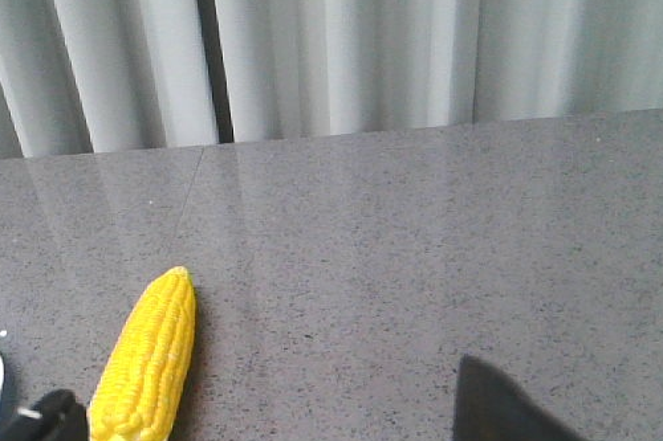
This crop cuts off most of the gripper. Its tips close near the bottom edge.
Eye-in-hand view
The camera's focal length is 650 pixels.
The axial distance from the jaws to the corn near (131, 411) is 20.0 cm.
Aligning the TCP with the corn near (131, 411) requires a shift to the left.
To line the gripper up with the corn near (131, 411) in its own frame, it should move 7.4 cm left and 13.1 cm down.
